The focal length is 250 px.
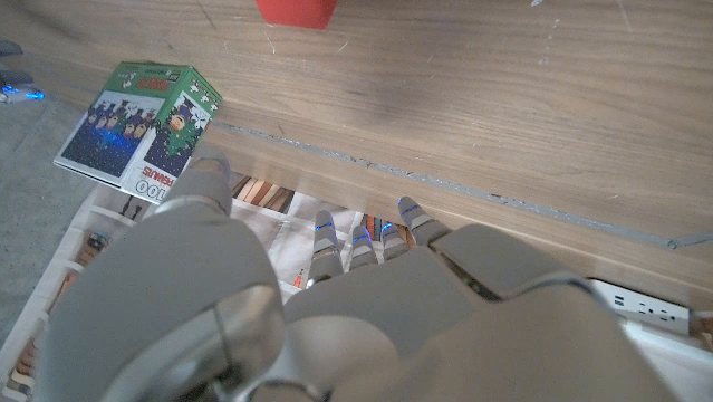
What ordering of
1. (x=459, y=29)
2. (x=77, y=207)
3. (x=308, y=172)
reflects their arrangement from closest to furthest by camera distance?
(x=459, y=29) → (x=308, y=172) → (x=77, y=207)

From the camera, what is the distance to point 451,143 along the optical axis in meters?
0.259

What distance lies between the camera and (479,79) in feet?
0.605

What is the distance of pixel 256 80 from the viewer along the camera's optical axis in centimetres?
27.9

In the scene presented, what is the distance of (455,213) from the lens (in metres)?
0.415

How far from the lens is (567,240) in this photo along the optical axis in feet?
1.181

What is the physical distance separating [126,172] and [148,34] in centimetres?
14.0

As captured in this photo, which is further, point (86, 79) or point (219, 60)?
point (86, 79)

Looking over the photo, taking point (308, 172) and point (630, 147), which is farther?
point (308, 172)

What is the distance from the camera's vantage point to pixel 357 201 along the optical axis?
1.782 ft

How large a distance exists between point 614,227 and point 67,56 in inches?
31.62

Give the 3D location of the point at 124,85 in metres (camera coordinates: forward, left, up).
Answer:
(0.322, 0.304, 0.138)

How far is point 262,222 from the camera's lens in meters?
0.652

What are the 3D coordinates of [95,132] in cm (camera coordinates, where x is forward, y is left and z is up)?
(30.3, 32.4, 7.8)

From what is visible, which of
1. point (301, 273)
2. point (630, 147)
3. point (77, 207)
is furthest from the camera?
point (77, 207)

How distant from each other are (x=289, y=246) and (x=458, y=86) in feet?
1.721

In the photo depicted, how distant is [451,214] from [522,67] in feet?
0.939

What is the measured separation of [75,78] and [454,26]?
2.277 feet

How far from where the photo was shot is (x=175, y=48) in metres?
0.277

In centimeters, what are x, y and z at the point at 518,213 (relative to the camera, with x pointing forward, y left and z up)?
(34.2, -21.8, -1.6)

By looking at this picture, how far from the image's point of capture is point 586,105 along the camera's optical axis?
0.174 meters

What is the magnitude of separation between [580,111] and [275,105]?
29.3 centimetres

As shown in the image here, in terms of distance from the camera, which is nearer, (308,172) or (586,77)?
(586,77)
